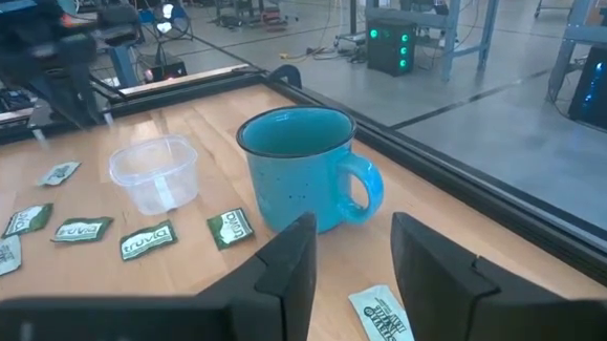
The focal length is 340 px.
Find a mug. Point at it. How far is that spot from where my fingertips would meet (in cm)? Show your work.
Where the fingertips would meet: at (354, 235), depth: about 10.9 cm
Mug: at (294, 140), depth: about 37.4 cm
Ahead = object depth - fingertip depth = 37.4 - 10.9 = 26.5 cm
Right of the fingertips: about -4.0 cm
Down from the fingertips: about -5.9 cm
Straight-line distance = sqrt(ahead^2 + right^2 + down^2) = sqrt(26.5^2 + (-4.0)^2 + (-5.9)^2) = 27.4 cm
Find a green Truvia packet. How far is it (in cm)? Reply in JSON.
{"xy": [151, 237], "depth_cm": 34.3}
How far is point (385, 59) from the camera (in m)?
3.490
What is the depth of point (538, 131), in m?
2.283
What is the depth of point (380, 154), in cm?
46.2
